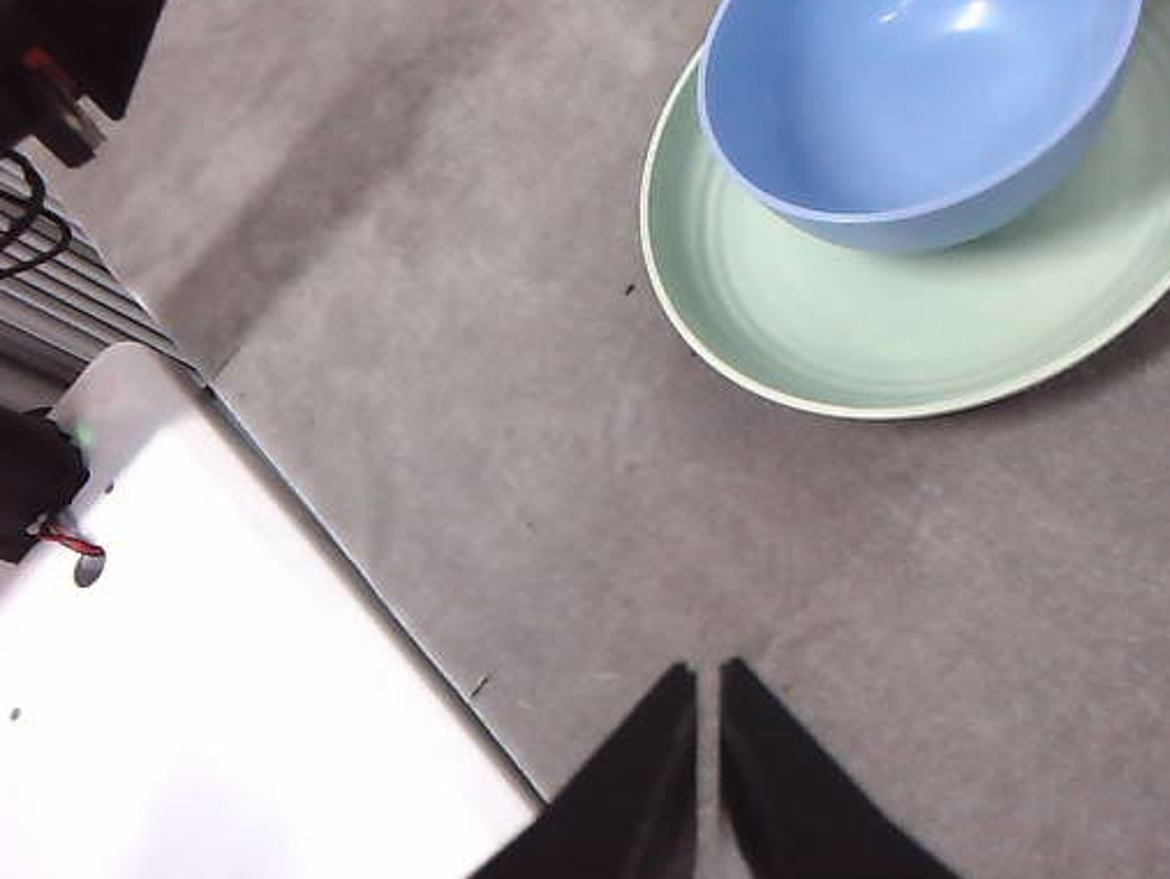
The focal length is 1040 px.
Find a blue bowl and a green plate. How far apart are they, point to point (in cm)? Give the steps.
Blue bowl: at (912, 61), depth ≈ 37.0 cm
Green plate: at (819, 327), depth ≈ 36.0 cm
Gap in the image plane ≈ 10.1 cm
Depth gap = 37.0 - 36.0 = 1.0 cm
Straight-line distance = √(gap in the image plane² + depth gap²) = √(10.1² + 1.0²) = 10.1 cm
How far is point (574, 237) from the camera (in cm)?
42.6
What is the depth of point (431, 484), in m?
0.411
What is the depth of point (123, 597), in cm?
45.8
